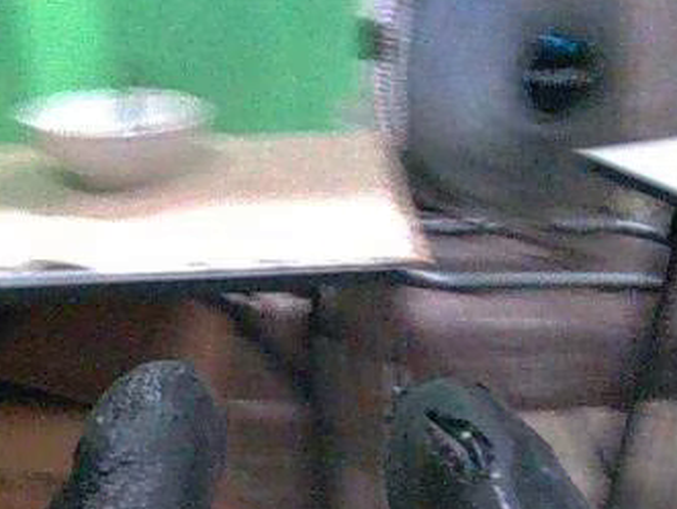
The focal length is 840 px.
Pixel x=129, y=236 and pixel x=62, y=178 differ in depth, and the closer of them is pixel x=129, y=236.
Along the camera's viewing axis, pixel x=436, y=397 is 9 centimetres out.
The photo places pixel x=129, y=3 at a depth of 78 centimetres.
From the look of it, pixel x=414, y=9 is 105 centimetres from the camera.
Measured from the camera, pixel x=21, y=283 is 52 centimetres away.
